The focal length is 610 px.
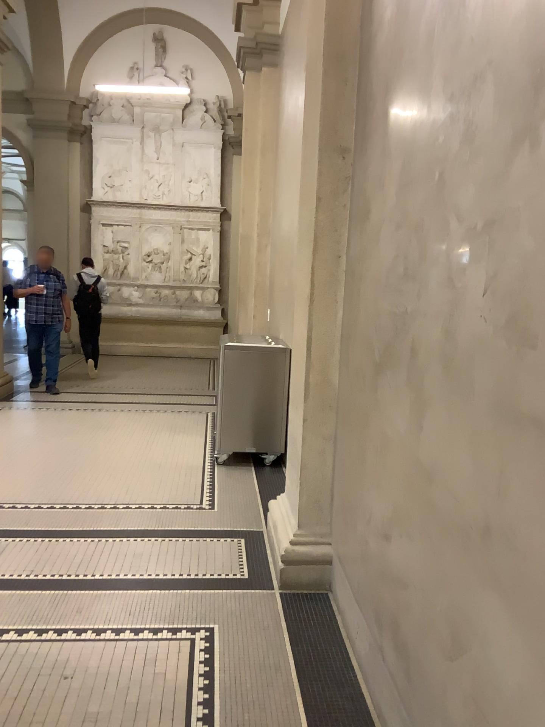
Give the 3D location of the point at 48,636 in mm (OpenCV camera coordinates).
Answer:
(-945, 1151, 2539)

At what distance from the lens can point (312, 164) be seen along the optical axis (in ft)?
9.51

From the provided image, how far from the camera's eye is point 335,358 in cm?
301

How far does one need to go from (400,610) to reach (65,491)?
9.35ft

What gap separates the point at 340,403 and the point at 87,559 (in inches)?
62.6

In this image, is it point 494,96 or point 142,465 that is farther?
point 142,465

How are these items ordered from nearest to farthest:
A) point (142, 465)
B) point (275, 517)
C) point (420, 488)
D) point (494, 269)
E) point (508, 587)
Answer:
point (508, 587), point (494, 269), point (420, 488), point (275, 517), point (142, 465)

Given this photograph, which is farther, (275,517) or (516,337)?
(275,517)

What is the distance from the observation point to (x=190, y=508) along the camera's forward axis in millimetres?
4004

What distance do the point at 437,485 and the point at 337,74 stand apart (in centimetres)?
205

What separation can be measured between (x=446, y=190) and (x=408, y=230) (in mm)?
317

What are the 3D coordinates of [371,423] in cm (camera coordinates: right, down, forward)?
(39, 24, 238)

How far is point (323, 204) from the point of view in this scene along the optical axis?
289cm

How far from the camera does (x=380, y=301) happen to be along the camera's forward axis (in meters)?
2.32

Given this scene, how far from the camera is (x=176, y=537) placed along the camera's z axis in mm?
3578

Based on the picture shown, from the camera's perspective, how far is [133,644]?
2502 millimetres

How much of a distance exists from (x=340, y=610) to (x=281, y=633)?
0.31 meters

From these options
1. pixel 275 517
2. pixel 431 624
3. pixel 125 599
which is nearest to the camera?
pixel 431 624

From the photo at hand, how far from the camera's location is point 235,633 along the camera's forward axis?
2619 millimetres

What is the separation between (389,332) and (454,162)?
28.1 inches

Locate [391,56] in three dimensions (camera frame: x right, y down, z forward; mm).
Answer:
(440, -1134, 2256)

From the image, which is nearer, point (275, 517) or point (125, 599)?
point (125, 599)

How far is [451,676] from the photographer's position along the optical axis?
5.05 feet
